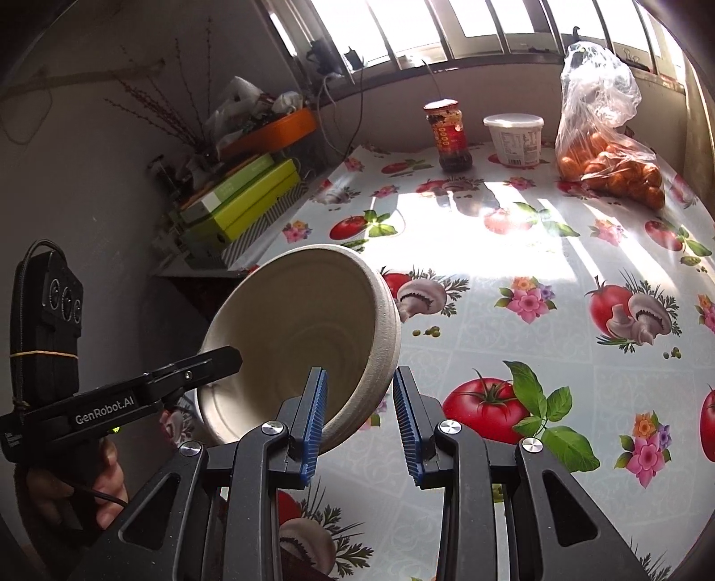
* **the point at (418,381) distance from the jar @ (449,133):** 42.8 centimetres
* **the point at (201,411) distance from viewpoint:** 13.9 centimetres
* **the jar @ (449,133) range from camera:** 40.2 centimetres
* **which nearer the point at (517,294) vs the point at (476,389):** the point at (476,389)
* **the point at (517,294) / the point at (531,254) distance:** 6.3 centimetres
* **camera depth of the point at (334,337):** 18.2 centimetres
* **distance camera to the point at (531,254):** 25.4 centimetres
